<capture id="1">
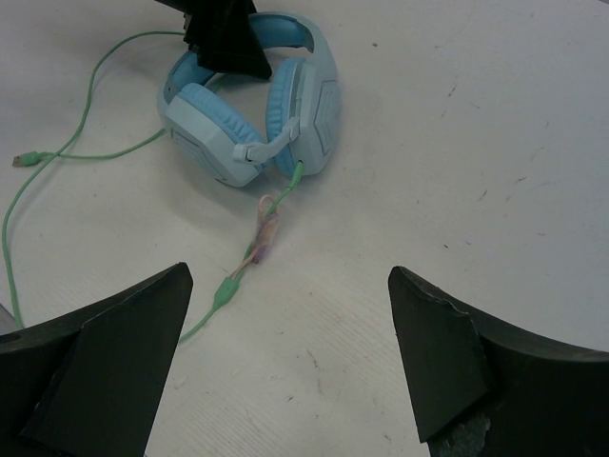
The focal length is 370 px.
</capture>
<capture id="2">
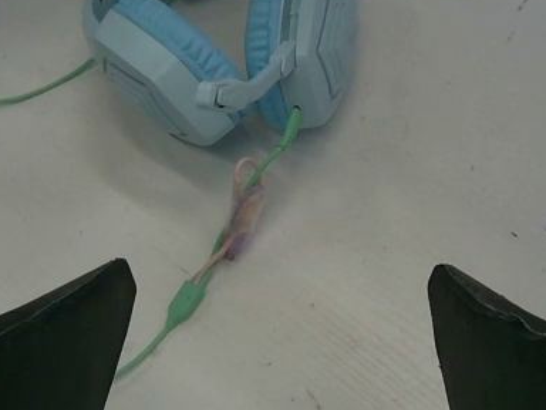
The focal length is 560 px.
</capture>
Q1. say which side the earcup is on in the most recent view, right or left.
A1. Left

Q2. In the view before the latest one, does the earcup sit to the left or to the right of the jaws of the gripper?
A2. Left

